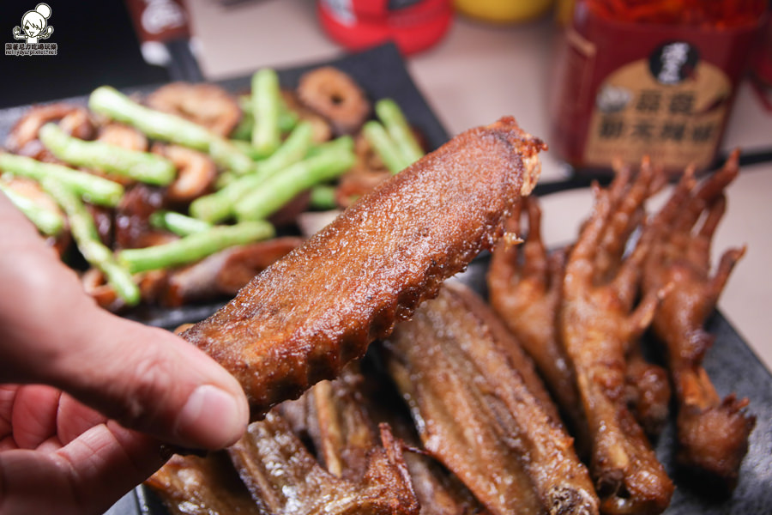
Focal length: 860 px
(1) How far is pixel (633, 192) from me, looking through this camera? Give it in inches. Number only.
Solution: 9.8
(2) Estimate the camera's range to the stir-fried green bean seen at (107, 156). Give it in inches. Number only.
Solution: 11.9
(3) What's the depth to pixel (370, 257)? Give it in inches. Number only.
Solution: 6.7
(4) Work out how much farther pixel (99, 33) lies from the camera than the long bean segment seen at (169, 129) does. Give it in inches. Number only.
Solution: 2.5
(5) Camera-to-pixel (113, 266) range? Give it in inches. Number only.
Solution: 11.1
